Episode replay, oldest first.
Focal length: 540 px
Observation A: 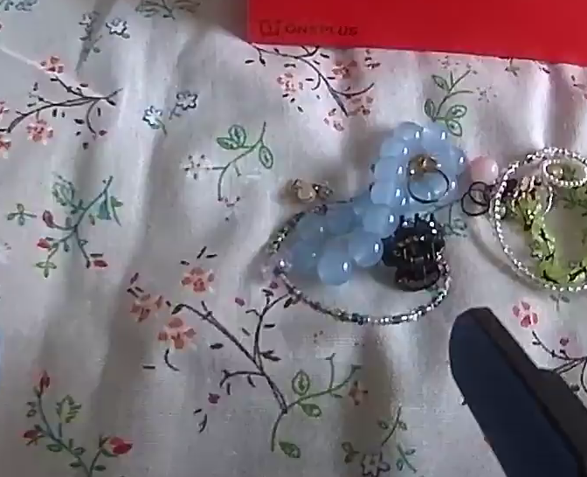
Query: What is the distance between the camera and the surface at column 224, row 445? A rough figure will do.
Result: 157 mm
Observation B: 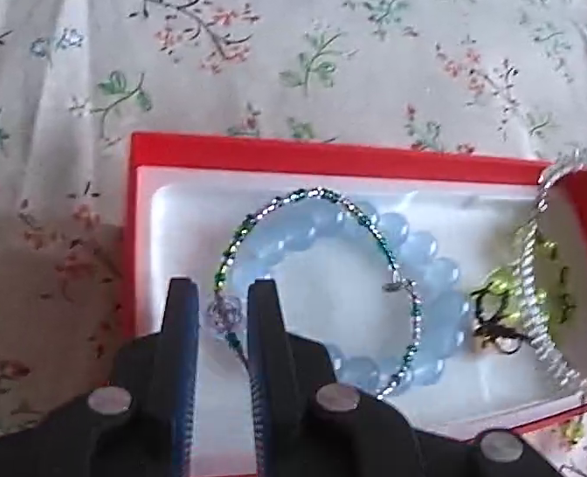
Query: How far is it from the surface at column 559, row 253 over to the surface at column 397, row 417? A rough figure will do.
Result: 143 mm
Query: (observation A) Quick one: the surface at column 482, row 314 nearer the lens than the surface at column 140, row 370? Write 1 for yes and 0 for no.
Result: 1
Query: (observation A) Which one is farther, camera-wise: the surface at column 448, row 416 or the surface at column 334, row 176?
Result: the surface at column 334, row 176
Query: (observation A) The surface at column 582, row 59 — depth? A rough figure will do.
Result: 223 mm
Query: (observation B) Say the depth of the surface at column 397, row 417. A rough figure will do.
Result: 79 mm
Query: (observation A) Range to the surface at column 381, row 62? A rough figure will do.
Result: 217 mm
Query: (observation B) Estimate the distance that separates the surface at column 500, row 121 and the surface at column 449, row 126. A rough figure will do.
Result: 35 mm
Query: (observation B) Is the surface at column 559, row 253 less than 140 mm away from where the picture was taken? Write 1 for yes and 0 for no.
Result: 0
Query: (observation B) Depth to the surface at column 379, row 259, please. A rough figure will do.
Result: 161 mm
